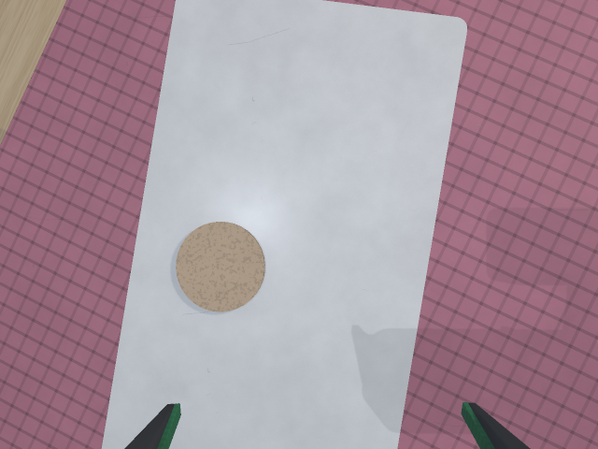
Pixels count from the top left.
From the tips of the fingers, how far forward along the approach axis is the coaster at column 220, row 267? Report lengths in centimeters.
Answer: 24.8
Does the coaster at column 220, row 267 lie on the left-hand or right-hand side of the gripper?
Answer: left
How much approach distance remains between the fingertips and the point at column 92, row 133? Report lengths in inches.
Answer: 11.8
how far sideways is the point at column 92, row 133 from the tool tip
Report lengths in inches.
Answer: 8.3 to the left
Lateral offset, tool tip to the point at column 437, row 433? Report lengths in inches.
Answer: 4.9 to the right
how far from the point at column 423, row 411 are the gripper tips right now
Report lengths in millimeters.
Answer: 286
